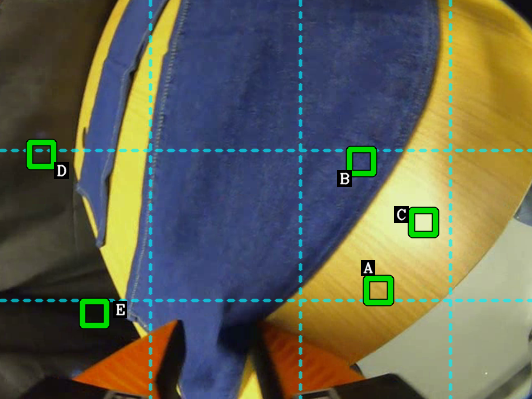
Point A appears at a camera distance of 0.09 meters.
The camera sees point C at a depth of 0.08 meters.
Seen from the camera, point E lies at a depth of 0.56 meters.
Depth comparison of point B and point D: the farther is point D.
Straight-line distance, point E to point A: 0.77 meters.
